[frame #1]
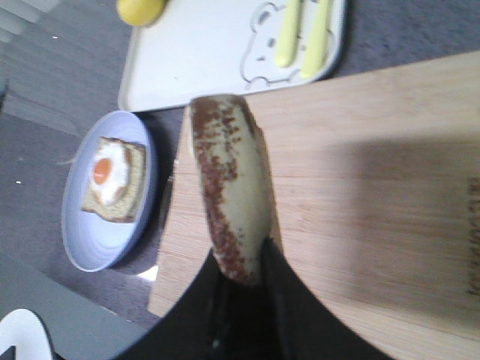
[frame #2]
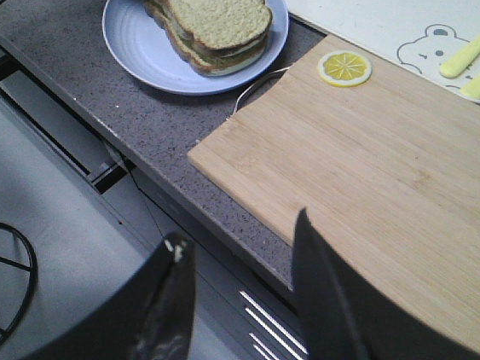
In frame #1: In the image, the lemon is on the left.
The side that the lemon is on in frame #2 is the right.
